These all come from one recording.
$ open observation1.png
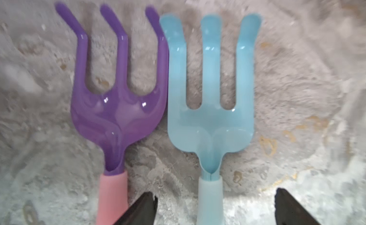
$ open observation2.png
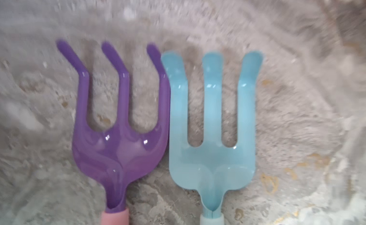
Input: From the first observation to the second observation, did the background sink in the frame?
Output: yes
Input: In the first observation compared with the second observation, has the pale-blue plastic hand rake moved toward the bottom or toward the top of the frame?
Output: toward the top
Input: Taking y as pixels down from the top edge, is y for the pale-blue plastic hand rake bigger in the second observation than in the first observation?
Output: yes
